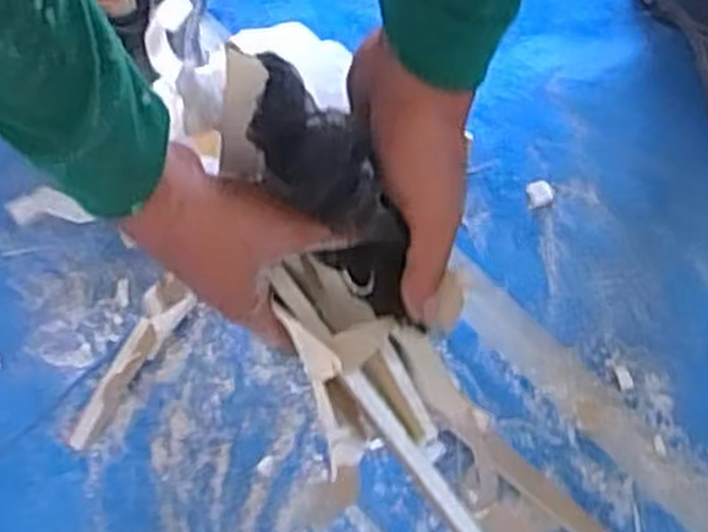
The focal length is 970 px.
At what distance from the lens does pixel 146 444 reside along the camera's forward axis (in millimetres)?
729

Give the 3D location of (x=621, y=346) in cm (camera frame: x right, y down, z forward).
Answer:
(20.6, 6.2, 73.2)

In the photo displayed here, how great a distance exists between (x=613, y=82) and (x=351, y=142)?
0.43 metres

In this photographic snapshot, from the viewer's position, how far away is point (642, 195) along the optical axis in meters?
0.78

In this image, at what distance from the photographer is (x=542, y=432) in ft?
2.33

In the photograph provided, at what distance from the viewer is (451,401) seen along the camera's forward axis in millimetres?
504

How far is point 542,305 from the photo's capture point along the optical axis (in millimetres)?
745

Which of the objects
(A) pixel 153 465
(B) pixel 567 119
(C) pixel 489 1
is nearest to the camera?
(C) pixel 489 1

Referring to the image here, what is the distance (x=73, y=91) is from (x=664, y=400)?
495 mm

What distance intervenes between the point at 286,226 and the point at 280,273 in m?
0.05

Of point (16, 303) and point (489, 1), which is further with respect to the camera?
point (16, 303)

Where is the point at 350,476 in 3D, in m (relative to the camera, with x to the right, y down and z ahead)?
(-0.002, 0.156, 0.710)

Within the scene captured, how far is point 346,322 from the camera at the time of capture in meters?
0.52

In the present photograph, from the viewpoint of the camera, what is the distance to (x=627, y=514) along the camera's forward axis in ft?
2.24

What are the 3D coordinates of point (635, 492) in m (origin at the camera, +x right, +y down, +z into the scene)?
(0.206, 0.165, 0.691)

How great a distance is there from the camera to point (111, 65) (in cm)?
42.4

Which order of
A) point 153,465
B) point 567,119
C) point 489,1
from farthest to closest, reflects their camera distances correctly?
point 567,119 → point 153,465 → point 489,1

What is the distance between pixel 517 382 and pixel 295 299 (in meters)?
0.26

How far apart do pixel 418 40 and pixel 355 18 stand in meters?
0.42

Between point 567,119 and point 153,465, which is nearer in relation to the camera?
point 153,465

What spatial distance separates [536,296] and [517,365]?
0.06 metres

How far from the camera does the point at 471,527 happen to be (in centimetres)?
50.4
